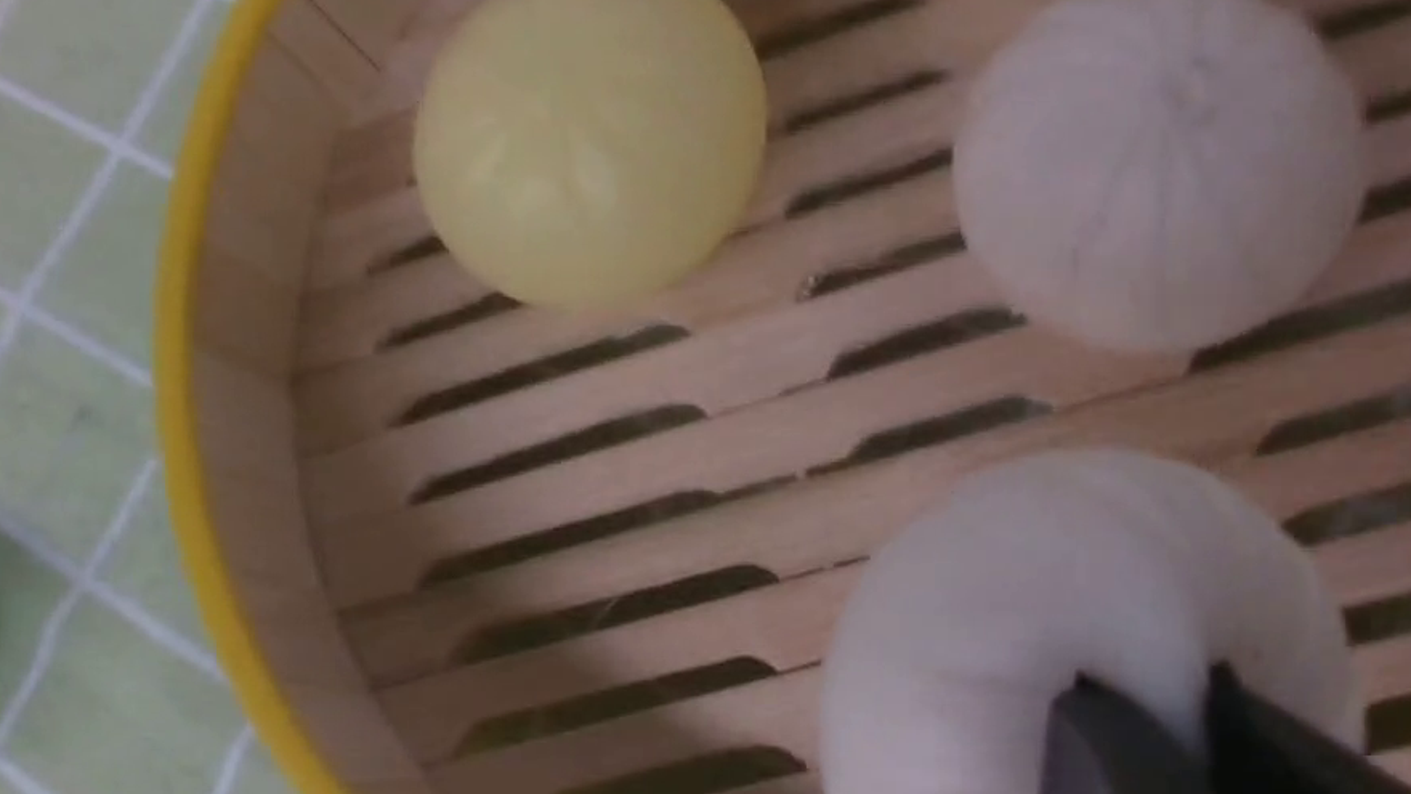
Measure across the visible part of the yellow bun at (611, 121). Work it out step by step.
True span ≈ 5.5 cm
Edges: (433, 228), (748, 39)
Apparent span = sqrt((748 - 433)^2 + (228 - 39)^2) = 367 px
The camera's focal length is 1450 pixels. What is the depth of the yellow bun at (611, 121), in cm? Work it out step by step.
Distance from the camera = focal length * true span / apparent span = 1450 * 5.5 / 367 = 21.7 cm
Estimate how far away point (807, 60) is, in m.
0.240
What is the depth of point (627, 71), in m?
0.211
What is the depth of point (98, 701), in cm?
29.4
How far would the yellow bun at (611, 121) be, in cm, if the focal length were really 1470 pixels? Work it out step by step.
Distance from the camera = focal length * true span / apparent span = 1470 * 5.5 / 367 = 22.0 cm
